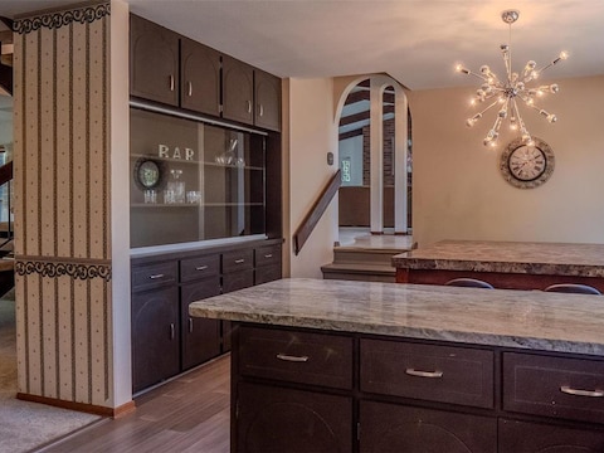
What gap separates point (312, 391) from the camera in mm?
1741

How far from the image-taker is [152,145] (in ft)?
13.1

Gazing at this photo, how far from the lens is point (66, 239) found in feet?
11.2

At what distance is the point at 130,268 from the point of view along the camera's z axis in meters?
3.44

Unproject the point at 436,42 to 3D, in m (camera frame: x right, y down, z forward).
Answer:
(1.00, -1.38, 3.97)

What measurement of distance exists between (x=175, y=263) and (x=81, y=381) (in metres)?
0.96

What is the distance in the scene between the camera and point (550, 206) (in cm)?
530

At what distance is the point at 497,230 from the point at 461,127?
1171 mm

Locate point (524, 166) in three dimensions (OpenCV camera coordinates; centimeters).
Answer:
(228, -61, 538)

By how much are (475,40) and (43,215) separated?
3231 mm

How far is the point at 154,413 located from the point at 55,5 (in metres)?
2.55

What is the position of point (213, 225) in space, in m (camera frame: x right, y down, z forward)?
(-0.76, -0.01, 4.67)

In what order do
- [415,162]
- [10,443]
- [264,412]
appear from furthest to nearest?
[415,162] > [10,443] > [264,412]

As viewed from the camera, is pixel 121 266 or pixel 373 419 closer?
pixel 373 419

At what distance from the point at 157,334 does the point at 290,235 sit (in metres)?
1.93

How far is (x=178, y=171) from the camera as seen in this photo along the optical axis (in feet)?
14.2

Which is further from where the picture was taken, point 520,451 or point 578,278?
point 578,278

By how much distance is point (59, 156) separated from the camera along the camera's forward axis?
11.3 ft

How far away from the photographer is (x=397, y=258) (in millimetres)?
3376

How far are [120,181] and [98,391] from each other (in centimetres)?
129

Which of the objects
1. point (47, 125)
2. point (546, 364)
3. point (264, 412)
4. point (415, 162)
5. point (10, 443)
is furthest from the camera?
point (415, 162)

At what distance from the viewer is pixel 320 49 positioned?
420 centimetres

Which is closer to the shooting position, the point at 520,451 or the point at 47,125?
the point at 520,451
